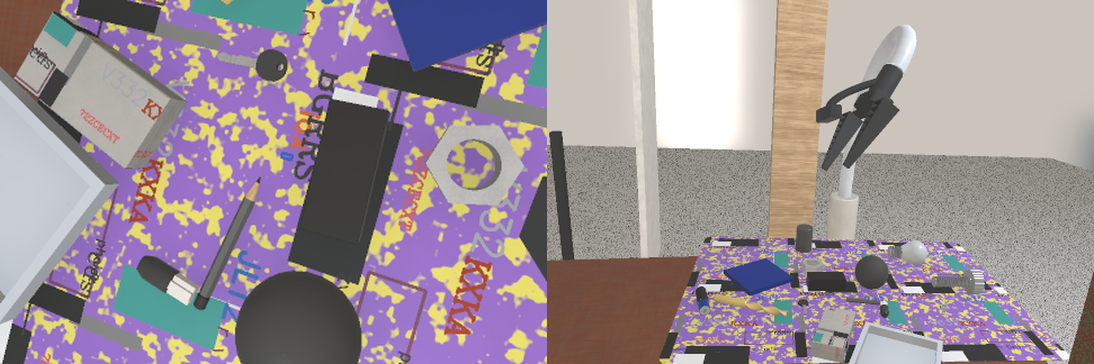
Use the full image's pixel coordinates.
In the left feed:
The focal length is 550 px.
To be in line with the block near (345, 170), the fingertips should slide 5.7 cm to the right.
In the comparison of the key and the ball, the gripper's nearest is the ball.
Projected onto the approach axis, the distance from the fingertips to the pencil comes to 16.6 cm.
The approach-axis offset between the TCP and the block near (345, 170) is 16.3 cm.
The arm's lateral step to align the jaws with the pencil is 0.5 cm to the left.
